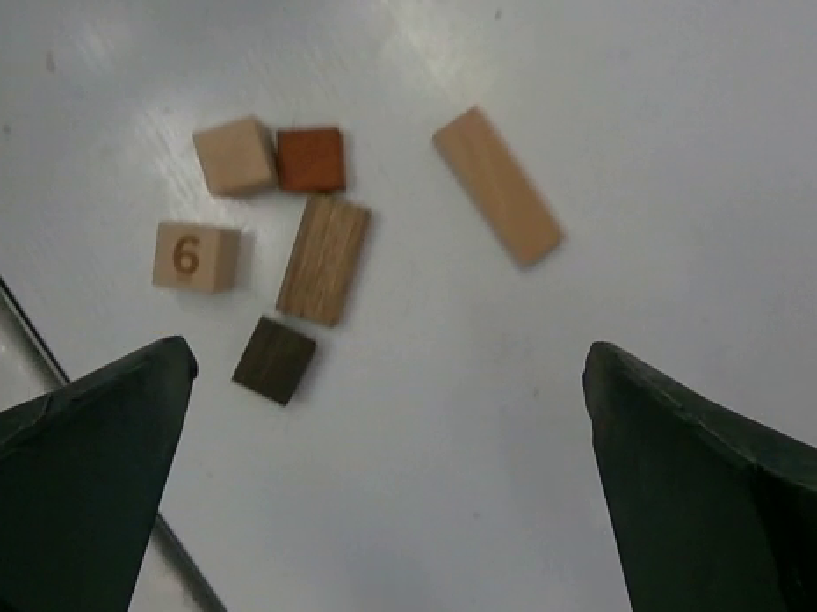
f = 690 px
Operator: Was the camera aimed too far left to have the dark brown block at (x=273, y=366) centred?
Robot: no
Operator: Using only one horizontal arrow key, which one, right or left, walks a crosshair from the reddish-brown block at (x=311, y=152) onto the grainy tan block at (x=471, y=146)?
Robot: right
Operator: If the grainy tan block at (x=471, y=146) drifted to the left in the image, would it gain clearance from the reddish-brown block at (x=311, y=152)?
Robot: no
